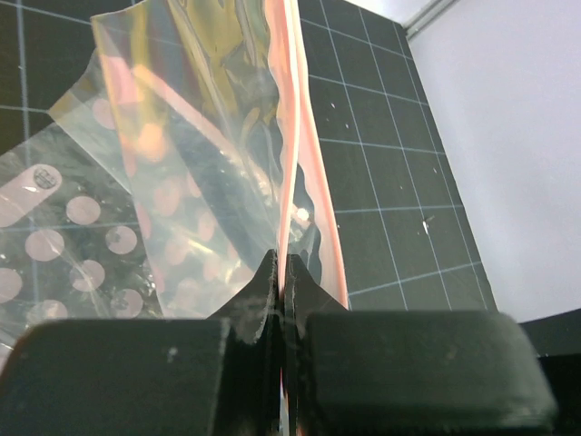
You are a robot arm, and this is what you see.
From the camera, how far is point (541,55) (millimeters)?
609
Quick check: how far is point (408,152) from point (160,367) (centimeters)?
64.2
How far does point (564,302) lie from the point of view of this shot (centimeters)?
60.2
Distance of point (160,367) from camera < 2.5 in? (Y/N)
Y
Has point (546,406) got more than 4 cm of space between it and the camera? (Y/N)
N
